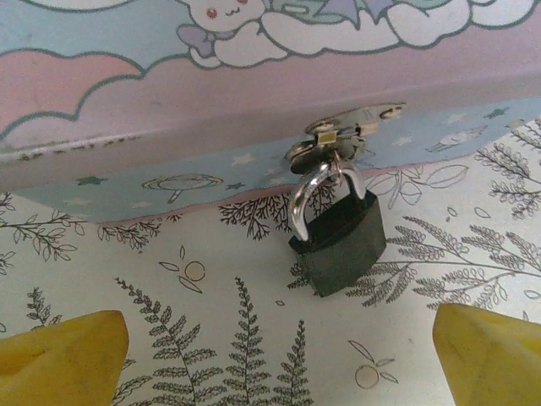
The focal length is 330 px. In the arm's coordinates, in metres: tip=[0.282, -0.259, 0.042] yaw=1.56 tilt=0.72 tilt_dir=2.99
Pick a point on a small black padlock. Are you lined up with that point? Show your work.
Small black padlock: pixel (343, 240)
Going straight down, the gripper lands at: (269, 316)
Gap right in the picture ≈ 0.020 m
Gap up in the picture ≈ 0.023 m
Picture right, in the arm's axes = (cos(yaw), sin(yaw)) = (cos(1.56), sin(1.56)) = (0.011, 1.000)
Picture up, in the arm's axes = (-sin(yaw), cos(yaw)) = (-1.000, 0.011)
Move = gap right × picture right + gap up × picture up = 0.020 × (0.011, 1.000) + 0.023 × (-1.000, 0.011) = (-0.023, 0.020) m
Target = tip + move = (0.282, -0.259) + (-0.023, 0.020) = (0.259, -0.239) m
Length of the move = √((-0.023)² + 0.020²) = 0.030 m
Lined up (within 0.02 m)? 0.030 ≥ 0.02, so no
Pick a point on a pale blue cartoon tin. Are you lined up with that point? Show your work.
Pale blue cartoon tin: pixel (253, 84)
Going straight down, the gripper lands at: (269, 316)
Gap right in the picture ≈ -0.010 m
Gap up in the picture ≈ 0.045 m
Picture right, in the arm's axes = (cos(yaw), sin(yaw)) = (cos(1.56), sin(1.56)) = (0.011, 1.000)
Picture up, in the arm's axes = (-sin(yaw), cos(yaw)) = (-1.000, 0.011)
Move = gap right × picture right + gap up × picture up = -0.010 × (0.011, 1.000) + 0.045 × (-1.000, 0.011) = (-0.045, -0.010) m
Target = tip + move = (0.282, -0.259) + (-0.045, -0.010) = (0.237, -0.269) m
Length of the move = √((-0.045)² + (-0.010)²) = 0.046 m
Lined up (within 0.02 m)? 0.046 ≥ 0.02, so no
